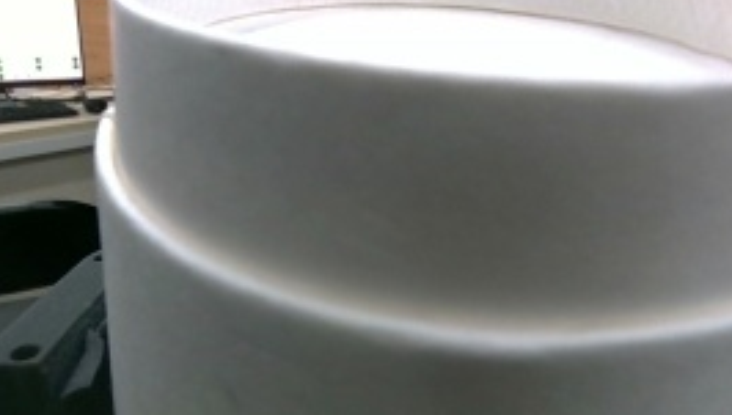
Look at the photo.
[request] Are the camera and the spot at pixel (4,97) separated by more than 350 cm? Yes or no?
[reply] No
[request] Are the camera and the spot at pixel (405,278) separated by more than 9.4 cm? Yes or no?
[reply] No
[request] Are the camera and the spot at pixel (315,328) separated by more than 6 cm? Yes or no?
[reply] No
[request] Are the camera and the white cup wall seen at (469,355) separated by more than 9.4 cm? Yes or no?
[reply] No
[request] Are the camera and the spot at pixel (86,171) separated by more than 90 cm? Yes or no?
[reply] Yes
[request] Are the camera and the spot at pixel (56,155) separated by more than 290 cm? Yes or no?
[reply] No
